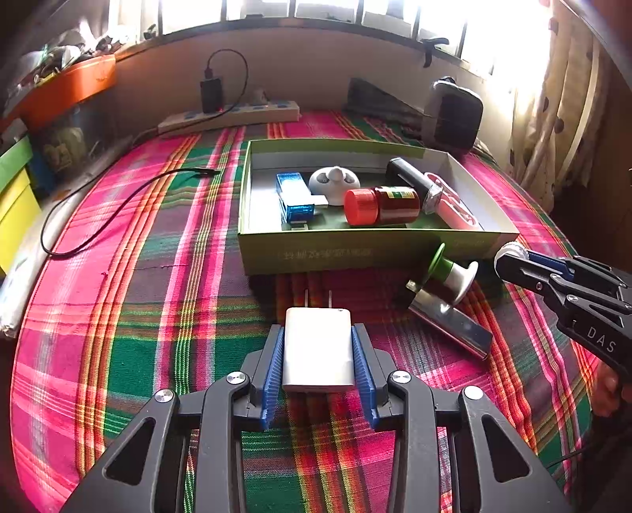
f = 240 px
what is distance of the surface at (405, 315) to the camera 0.147 m
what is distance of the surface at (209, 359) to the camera 0.119 m
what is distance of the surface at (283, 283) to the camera 0.155 m
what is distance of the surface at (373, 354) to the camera 0.091 m
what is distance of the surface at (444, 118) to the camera 0.316 m
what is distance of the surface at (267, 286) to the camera 0.152 m
